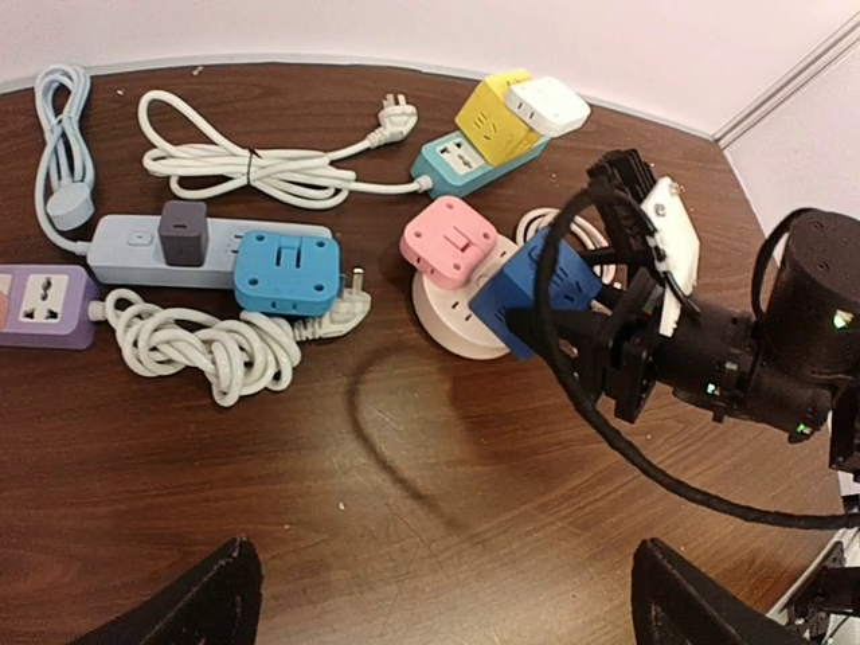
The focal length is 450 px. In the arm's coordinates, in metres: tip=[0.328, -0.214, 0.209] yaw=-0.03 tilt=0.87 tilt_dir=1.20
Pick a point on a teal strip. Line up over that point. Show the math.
Teal strip: at (450, 164)
Where the gripper would land: (330, 525)
Offset right in the picture ≈ 0.068 m
Offset up in the picture ≈ 0.286 m
Picture right, in the arm's axes = (cos(yaw), sin(yaw)) = (cos(-0.03), sin(-0.03)) = (1.000, -0.030)
Picture up, in the arm's axes = (-sin(yaw), cos(yaw)) = (0.030, 1.000)
Move = offset right × picture right + offset up × picture up = 0.068 × (1.000, -0.030) + 0.286 × (0.030, 1.000) = (0.077, 0.284) m
New position = tip + move = (0.328, -0.214) + (0.077, 0.284) = (0.405, 0.070) m
Length of the move = √(0.077² + 0.284²) = 0.294 m
Lined up to begin with (within 0.02 m)? 0.294 ≥ 0.02, so no
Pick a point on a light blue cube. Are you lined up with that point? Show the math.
Light blue cube: at (281, 269)
Where the gripper would land: (330, 525)
Offset right in the picture ≈ -0.049 m
Offset up in the picture ≈ 0.149 m
Picture right, in the arm's axes = (cos(yaw), sin(yaw)) = (cos(-0.03), sin(-0.03)) = (1.000, -0.030)
Picture up, in the arm's axes = (-sin(yaw), cos(yaw)) = (0.030, 1.000)
Move = offset right × picture right + offset up × picture up = -0.049 × (1.000, -0.030) + 0.149 × (0.030, 1.000) = (-0.045, 0.150) m
New position = tip + move = (0.328, -0.214) + (-0.045, 0.150) = (0.283, -0.064) m
Length of the move = √((-0.045)² + 0.150²) = 0.157 m
Lined up (within 0.02 m)? 0.157 ≥ 0.02, so no
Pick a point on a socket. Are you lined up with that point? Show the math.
Socket: at (457, 329)
Where the gripper would land: (330, 525)
Offset right in the picture ≈ 0.074 m
Offset up in the picture ≈ 0.135 m
Picture right, in the arm's axes = (cos(yaw), sin(yaw)) = (cos(-0.03), sin(-0.03)) = (1.000, -0.030)
Picture up, in the arm's axes = (-sin(yaw), cos(yaw)) = (0.030, 1.000)
Move = offset right × picture right + offset up × picture up = 0.074 × (1.000, -0.030) + 0.135 × (0.030, 1.000) = (0.078, 0.133) m
New position = tip + move = (0.328, -0.214) + (0.078, 0.133) = (0.406, -0.081) m
Length of the move = √(0.078² + 0.133²) = 0.154 m
Lined up (within 0.02 m)? 0.154 ≥ 0.02, so no
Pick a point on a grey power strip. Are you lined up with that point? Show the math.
Grey power strip: at (133, 249)
Where the gripper would land: (330, 525)
Offset right in the picture ≈ -0.156 m
Offset up in the picture ≈ 0.158 m
Picture right, in the arm's axes = (cos(yaw), sin(yaw)) = (cos(-0.03), sin(-0.03)) = (1.000, -0.030)
Picture up, in the arm's axes = (-sin(yaw), cos(yaw)) = (0.030, 1.000)
Move = offset right × picture right + offset up × picture up = -0.156 × (1.000, -0.030) + 0.158 × (0.030, 1.000) = (-0.151, 0.163) m
New position = tip + move = (0.328, -0.214) + (-0.151, 0.163) = (0.177, -0.051) m
Length of the move = √((-0.151)² + 0.163²) = 0.222 m
Lined up (within 0.02 m)? 0.222 ≥ 0.02, so no
